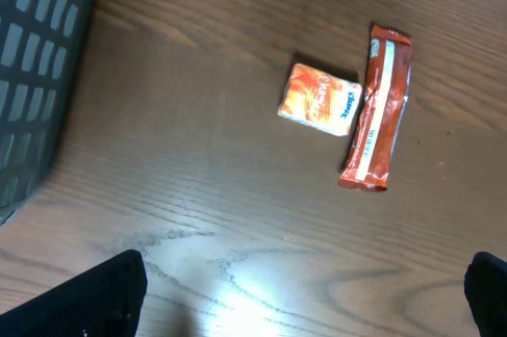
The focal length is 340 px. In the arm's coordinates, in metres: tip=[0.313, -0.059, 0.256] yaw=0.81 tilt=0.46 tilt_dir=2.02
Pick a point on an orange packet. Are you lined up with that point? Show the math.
Orange packet: at (364, 176)
Going straight down, the gripper lands at: (258, 175)
Gap right in the picture ≈ 0.108 m
Gap up in the picture ≈ 0.002 m
Picture right, in the arm's axes = (cos(yaw), sin(yaw)) = (cos(0.81), sin(0.81)) = (0.689, 0.724)
Picture up, in the arm's axes = (-sin(yaw), cos(yaw)) = (-0.724, 0.689)
Move = gap right × picture right + gap up × picture up = 0.108 × (0.689, 0.724) + 0.002 × (-0.724, 0.689) = (0.073, 0.080) m
Target = tip + move = (0.313, -0.059) + (0.073, 0.080) = (0.386, 0.021) m
Length of the move = √(0.073² + 0.080²) = 0.108 m
Lined up (within 0.02 m)? 0.108 ≥ 0.02, so no
